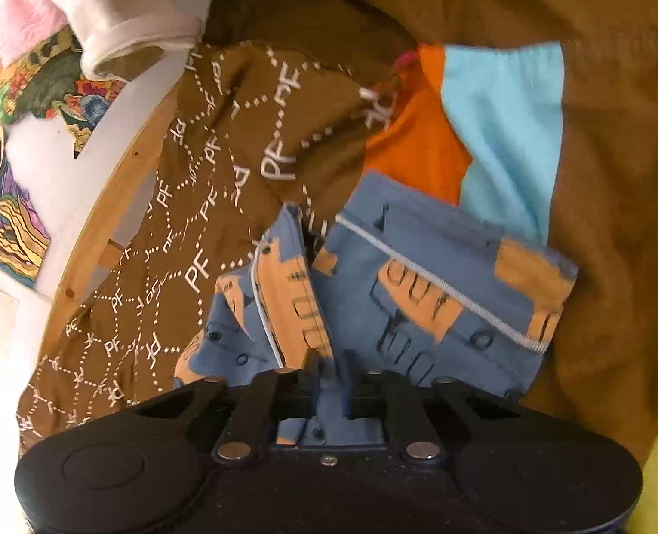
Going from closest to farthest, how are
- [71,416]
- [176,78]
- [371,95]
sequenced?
[371,95] → [71,416] → [176,78]

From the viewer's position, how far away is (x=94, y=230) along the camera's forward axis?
44.7cm

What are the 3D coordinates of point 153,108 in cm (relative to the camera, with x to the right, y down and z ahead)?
(-31.2, -28.6, 45.9)

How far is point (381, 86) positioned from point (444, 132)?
49mm

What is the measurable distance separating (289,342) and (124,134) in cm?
53.0

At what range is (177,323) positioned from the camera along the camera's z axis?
27.9 centimetres

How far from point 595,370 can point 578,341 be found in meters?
0.013

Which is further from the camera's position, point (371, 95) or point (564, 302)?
point (371, 95)

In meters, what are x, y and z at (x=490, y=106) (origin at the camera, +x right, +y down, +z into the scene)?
(0.065, -0.065, 0.106)

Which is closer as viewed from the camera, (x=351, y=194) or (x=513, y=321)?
(x=513, y=321)

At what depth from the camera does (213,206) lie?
294 millimetres

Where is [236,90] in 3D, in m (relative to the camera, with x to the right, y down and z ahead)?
(-0.084, -0.163, 0.253)

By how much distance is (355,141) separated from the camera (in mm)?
176

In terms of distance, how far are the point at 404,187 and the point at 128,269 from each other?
47.0 centimetres

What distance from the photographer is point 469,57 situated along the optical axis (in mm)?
107

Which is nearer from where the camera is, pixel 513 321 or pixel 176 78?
pixel 513 321

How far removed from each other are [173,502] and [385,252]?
13.8cm

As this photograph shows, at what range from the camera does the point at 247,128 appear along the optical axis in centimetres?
23.1

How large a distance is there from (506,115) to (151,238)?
483 millimetres

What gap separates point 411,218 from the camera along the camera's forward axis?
0.483 ft

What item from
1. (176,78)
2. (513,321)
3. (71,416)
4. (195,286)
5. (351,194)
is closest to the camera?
(513,321)

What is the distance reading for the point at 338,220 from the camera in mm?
181

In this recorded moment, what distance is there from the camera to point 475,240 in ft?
0.397
